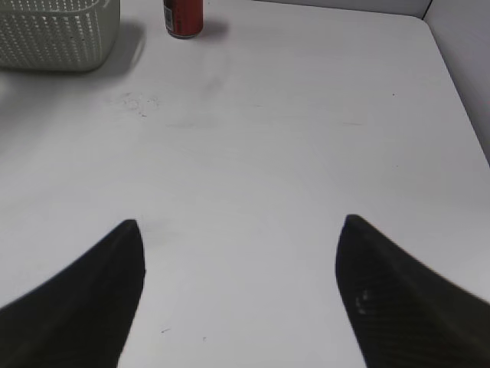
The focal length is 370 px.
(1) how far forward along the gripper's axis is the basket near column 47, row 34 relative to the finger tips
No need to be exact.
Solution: About 35 cm
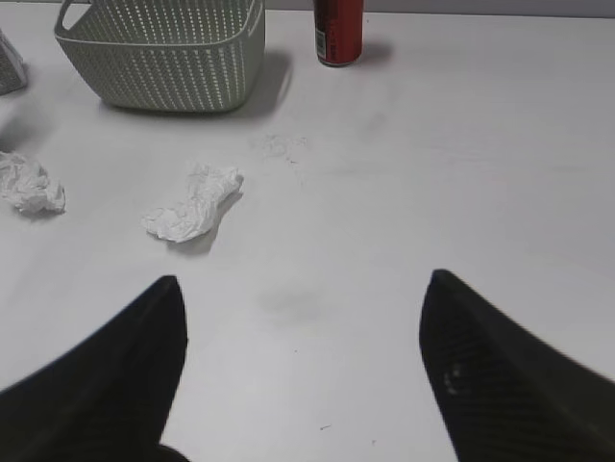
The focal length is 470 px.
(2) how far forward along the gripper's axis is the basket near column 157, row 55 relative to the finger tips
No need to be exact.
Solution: About 37 cm
